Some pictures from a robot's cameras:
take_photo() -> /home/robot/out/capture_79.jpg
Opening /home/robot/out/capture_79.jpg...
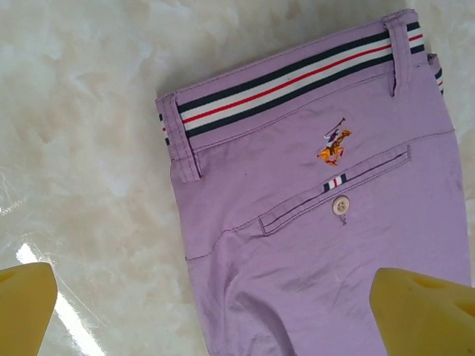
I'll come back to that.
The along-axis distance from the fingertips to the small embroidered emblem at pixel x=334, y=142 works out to 13.9 centimeters.
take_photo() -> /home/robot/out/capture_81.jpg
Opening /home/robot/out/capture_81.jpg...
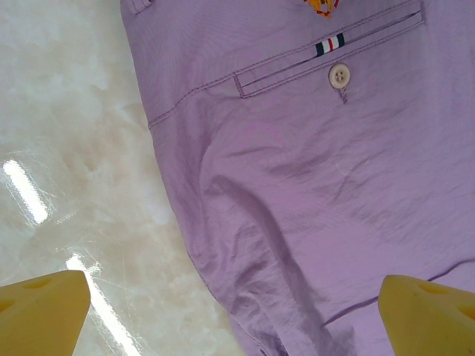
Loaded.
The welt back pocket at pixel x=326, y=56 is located 15.8 centimeters from the end effector's fingertips.
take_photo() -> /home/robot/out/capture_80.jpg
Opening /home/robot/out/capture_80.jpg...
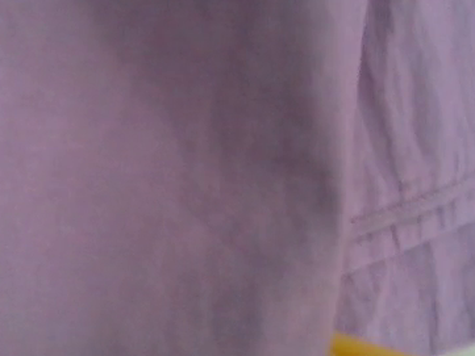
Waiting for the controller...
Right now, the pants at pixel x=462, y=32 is 12.7 centimeters from the gripper tips.
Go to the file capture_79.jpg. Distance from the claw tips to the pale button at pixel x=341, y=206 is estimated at 17.5 centimeters.
